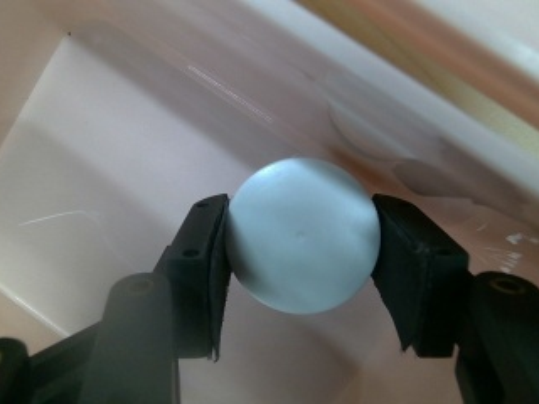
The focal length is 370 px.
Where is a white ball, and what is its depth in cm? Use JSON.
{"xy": [304, 221], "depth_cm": 9.0}
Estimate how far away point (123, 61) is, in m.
0.167
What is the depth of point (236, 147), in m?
0.165
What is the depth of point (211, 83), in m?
0.163
